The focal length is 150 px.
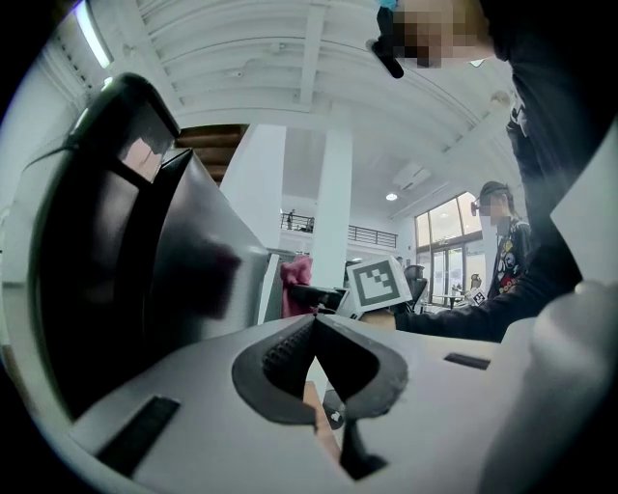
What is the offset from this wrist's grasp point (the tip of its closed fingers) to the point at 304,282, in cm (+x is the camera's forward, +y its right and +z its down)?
(16.1, -2.2, 2.2)

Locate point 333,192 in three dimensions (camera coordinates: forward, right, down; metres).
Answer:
(0.995, 0.153, -0.355)

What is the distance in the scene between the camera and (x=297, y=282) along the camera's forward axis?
0.270 meters

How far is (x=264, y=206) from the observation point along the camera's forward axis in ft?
8.087

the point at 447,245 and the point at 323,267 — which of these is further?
the point at 447,245

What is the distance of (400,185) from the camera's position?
5.259 m

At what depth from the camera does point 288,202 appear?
268.56 inches

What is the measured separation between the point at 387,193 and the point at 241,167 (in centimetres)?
624.6

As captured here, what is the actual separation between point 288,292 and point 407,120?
7.037ft

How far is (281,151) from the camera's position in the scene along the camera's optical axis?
284.7cm

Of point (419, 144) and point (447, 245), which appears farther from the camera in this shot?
point (447, 245)

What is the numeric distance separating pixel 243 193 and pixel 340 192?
109.5cm

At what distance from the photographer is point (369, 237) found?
699.9 cm

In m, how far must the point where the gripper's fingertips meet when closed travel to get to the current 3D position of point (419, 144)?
2.199

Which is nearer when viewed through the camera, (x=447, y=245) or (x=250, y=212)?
(x=250, y=212)

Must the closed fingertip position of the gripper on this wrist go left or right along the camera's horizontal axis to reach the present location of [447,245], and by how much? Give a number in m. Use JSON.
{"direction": "right", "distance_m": 5.343}

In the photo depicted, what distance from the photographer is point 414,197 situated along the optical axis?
5.592 metres

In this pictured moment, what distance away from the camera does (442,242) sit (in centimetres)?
478.3

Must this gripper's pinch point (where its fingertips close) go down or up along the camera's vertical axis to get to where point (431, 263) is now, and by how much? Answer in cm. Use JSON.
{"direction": "down", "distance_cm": 87.1}

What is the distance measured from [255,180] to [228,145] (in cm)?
74.6

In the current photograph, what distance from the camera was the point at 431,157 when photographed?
54.57 inches

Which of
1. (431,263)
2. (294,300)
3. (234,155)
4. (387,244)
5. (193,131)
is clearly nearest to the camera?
(294,300)

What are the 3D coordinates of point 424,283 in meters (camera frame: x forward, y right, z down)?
(1.610, 1.481, 0.538)

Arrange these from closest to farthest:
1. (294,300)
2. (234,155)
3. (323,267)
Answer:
(294,300) < (323,267) < (234,155)

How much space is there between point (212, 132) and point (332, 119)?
1.654 metres

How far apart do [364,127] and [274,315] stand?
2067 millimetres

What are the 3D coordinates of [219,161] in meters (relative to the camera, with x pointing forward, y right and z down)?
(1.870, -1.429, -1.258)
